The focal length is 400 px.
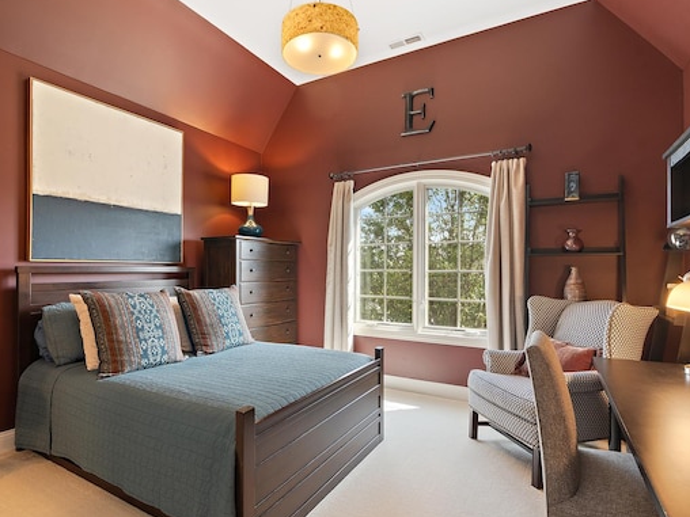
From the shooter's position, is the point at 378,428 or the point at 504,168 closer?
the point at 378,428

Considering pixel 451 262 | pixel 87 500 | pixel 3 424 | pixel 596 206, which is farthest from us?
pixel 451 262

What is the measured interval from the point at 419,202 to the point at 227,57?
240 cm

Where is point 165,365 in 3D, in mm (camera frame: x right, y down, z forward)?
(-1178, 702, 2558)

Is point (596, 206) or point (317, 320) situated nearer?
point (596, 206)

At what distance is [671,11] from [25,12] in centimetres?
433

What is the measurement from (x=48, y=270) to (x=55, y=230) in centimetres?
31

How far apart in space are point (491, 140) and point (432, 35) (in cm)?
114

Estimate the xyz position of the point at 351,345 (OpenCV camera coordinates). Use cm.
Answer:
(6, 97, 448)

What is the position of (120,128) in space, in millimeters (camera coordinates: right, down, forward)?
(-1916, -1107, 3369)

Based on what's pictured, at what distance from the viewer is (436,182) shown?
4218 mm

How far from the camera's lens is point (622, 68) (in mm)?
3455

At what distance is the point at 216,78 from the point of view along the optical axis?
158 inches

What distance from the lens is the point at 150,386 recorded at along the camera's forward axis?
6.91ft

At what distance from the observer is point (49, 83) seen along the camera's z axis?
9.46 feet

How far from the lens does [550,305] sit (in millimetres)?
3403

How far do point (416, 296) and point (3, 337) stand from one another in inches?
139

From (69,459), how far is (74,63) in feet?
9.20

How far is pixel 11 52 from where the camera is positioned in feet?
8.81

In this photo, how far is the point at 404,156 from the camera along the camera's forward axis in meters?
4.32

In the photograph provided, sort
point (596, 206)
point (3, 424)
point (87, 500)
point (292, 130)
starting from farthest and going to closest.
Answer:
point (292, 130), point (596, 206), point (3, 424), point (87, 500)

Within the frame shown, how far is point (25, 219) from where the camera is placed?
2.78 meters

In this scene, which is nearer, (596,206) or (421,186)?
(596,206)
